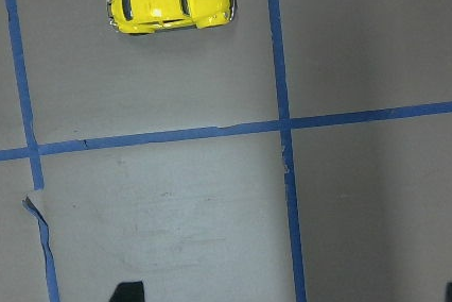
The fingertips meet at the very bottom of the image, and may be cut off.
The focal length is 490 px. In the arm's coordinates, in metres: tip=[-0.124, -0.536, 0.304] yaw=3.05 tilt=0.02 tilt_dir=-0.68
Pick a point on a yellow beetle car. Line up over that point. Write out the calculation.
Yellow beetle car: at (142, 6)
Going straight down, the gripper lands at: (272, 147)
Offset right in the image ≈ -0.112 m
Offset up in the image ≈ 0.129 m
Image right, in the arm's axes = (cos(yaw), sin(yaw)) = (cos(3.05), sin(3.05)) = (-0.996, 0.091)
Image up, in the arm's axes = (-sin(yaw), cos(yaw)) = (-0.091, -0.996)
Move = offset right × image right + offset up × image up = -0.112 × (-0.996, 0.091) + 0.129 × (-0.091, -0.996) = (0.100, -0.139) m
Goal = tip + move = (-0.124, -0.536) + (0.100, -0.139) = (-0.024, -0.675) m
Distance to move = √(0.100² + (-0.139)²) = 0.171 m
Lined up already (within 0.02 m)? 0.171 ≥ 0.02, so no
